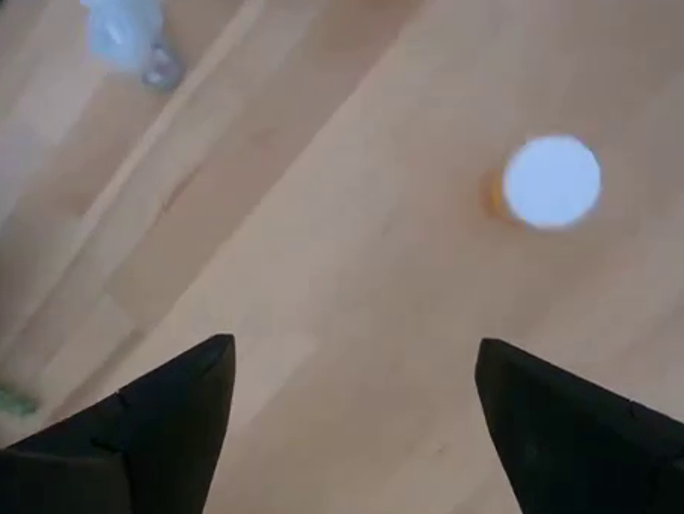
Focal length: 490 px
Depth estimate for the white cap at 552,174, please.
a) 9.2in b) 2.9in c) 6.3in d) 4.3in
a)
In the real world, how wide is the white cap at 552,174?
a) 1.2in b) 3.5in c) 1.8in d) 2.5in
c)
Tell me how far into the scene the white bottle at 125,21 sits, measured from the camera.
a) 10.9in b) 6.5in c) 3.9in
a)
